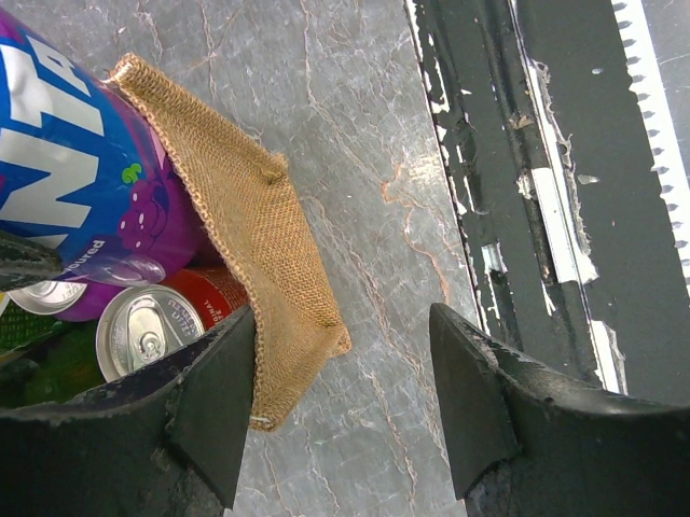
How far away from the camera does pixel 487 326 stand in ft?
0.85

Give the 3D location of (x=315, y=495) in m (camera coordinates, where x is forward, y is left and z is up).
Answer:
(0.283, 0.025, -0.162)

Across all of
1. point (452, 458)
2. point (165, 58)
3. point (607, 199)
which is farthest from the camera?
point (165, 58)

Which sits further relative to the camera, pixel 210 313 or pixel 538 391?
pixel 210 313

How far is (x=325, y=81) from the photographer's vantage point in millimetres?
280

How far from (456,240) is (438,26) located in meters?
0.14

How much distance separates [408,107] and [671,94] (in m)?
0.15

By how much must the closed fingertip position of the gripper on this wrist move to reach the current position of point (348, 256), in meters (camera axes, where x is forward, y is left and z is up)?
(0.129, -0.001, 0.020)

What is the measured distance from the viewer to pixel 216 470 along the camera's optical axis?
0.10 m

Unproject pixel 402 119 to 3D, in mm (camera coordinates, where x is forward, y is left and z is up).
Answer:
(270, -33, 89)

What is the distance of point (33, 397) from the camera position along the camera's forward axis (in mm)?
195

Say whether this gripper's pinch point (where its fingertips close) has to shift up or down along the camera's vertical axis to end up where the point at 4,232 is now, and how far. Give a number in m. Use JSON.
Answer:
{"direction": "up", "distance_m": 0.025}

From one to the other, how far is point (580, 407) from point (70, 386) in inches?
8.97

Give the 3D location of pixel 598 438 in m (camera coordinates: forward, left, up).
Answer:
(0.049, -0.029, -0.021)

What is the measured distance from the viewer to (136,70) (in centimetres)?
13.8

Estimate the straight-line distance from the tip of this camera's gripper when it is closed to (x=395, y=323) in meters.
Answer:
0.13

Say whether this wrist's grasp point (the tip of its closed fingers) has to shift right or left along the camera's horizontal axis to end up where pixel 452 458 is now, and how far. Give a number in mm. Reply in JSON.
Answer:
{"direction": "right", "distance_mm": 31}

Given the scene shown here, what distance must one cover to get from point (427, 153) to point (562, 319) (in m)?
0.13

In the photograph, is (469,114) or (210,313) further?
(469,114)

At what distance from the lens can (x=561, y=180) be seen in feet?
0.82

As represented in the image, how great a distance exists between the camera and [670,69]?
0.24 meters

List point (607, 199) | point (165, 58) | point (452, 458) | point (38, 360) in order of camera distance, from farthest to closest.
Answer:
point (165, 58) > point (607, 199) > point (38, 360) > point (452, 458)

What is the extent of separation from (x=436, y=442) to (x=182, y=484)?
8.73 inches

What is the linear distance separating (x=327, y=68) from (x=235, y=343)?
22.5 cm

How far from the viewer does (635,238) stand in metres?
0.24

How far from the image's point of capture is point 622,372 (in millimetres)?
242

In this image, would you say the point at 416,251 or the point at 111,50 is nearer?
the point at 416,251
